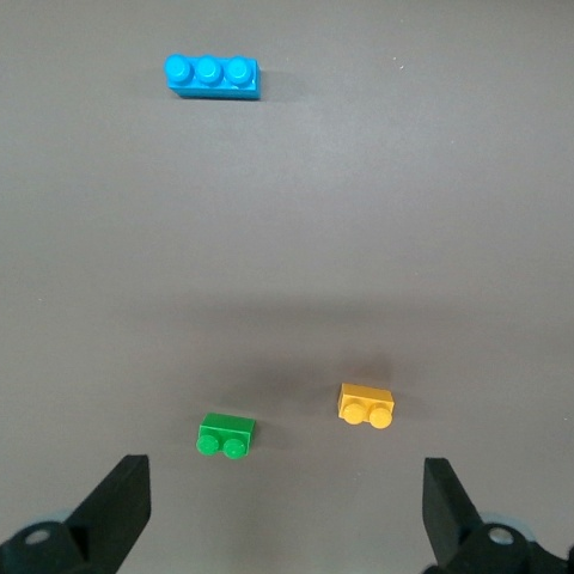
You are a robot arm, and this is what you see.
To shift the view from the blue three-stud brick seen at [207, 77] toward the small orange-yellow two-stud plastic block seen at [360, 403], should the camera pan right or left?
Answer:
right
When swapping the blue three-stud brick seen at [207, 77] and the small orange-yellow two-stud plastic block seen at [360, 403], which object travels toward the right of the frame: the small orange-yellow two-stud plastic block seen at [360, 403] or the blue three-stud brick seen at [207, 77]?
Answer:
the blue three-stud brick
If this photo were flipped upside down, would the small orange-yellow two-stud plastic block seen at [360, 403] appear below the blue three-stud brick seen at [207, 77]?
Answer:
no
